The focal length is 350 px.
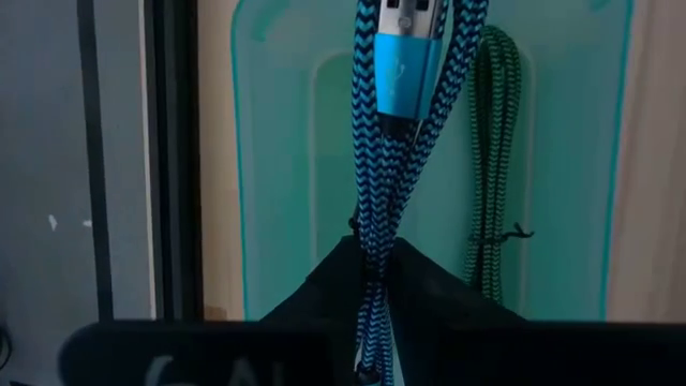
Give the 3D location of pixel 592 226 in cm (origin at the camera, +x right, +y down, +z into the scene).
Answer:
(11.2, 1.3, 15.6)

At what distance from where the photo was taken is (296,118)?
0.604 ft

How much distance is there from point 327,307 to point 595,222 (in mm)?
149

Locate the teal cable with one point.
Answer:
[388, 151]

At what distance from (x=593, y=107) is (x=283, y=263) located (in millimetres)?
168

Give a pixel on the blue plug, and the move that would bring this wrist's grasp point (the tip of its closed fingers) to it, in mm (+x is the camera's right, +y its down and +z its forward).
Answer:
[402,58], offset (3, -50, -32)

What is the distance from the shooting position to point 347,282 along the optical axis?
2.91 inches

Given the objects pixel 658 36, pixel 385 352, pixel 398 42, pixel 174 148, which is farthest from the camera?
pixel 174 148

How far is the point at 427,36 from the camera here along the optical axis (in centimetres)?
7.6

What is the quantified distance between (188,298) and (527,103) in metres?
0.21

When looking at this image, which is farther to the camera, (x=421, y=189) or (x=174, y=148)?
(x=174, y=148)

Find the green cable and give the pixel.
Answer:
(495, 161)

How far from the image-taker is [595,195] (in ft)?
0.51

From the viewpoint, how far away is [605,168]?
153mm

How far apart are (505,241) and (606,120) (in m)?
0.07

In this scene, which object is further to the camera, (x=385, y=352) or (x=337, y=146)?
(x=337, y=146)

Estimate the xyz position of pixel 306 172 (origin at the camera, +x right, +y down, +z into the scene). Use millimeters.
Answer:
(-21, -13, 186)

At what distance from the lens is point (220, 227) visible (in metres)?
0.20

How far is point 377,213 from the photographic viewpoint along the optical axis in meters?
0.09

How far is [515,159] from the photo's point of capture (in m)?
0.16
